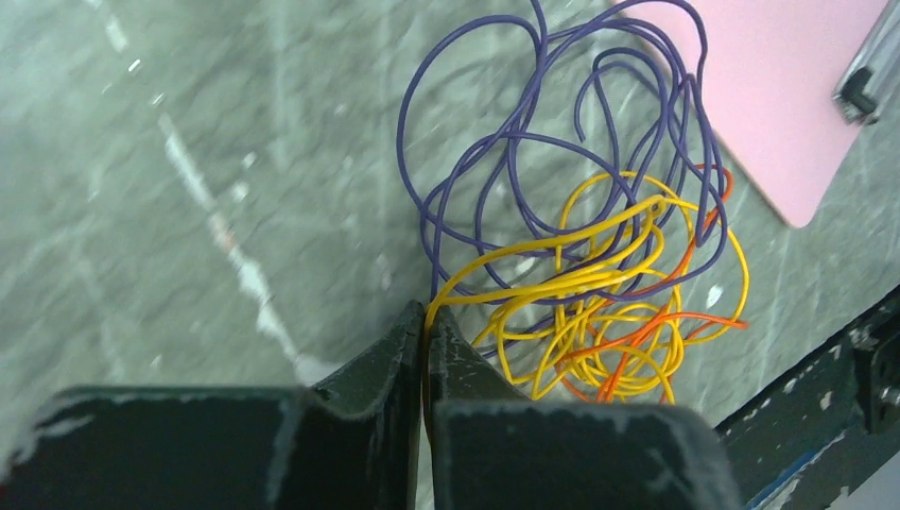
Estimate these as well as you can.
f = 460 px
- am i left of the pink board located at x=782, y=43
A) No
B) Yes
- B)
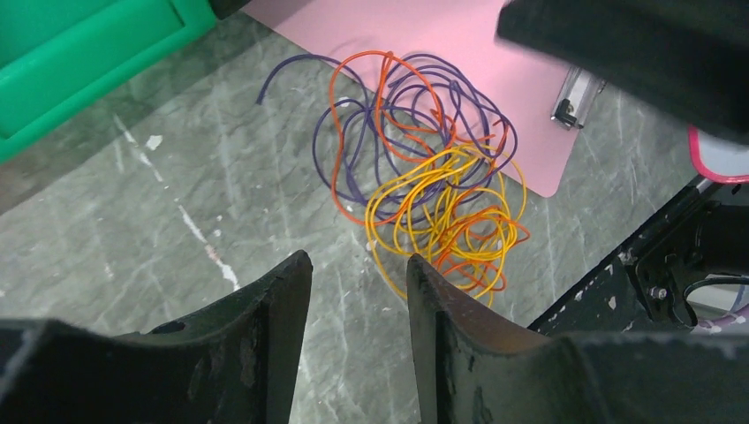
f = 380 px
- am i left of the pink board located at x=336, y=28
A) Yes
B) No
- B)
